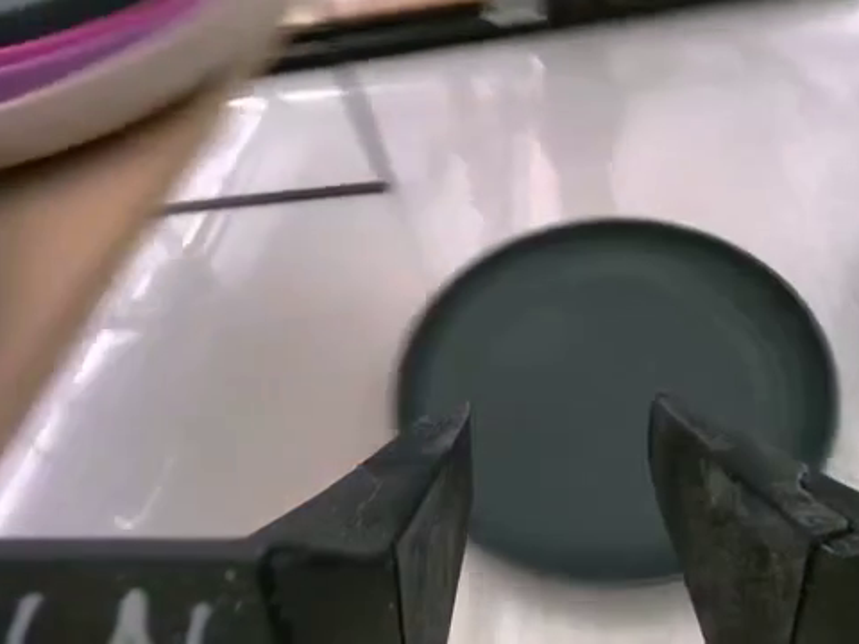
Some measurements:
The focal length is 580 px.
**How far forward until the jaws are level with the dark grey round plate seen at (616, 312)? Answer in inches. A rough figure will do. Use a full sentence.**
To be level with the dark grey round plate seen at (616, 312), the gripper must still advance 8 in.

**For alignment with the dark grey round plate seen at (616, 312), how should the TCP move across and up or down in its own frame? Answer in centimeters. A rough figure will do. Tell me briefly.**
It's 4 cm to the right and 4 cm down.

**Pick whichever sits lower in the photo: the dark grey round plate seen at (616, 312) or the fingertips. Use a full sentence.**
The fingertips are lower in the photo.

